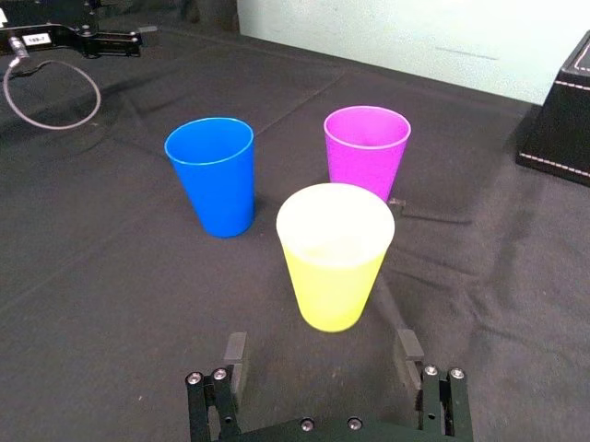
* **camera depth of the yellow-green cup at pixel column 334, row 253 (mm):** 237
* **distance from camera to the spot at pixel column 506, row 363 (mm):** 223
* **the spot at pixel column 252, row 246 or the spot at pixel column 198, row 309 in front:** spot at pixel column 198, row 309
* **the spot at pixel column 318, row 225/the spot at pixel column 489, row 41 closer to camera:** spot at pixel column 318, row 225
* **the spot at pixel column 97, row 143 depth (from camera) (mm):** 417
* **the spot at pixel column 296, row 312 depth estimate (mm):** 253
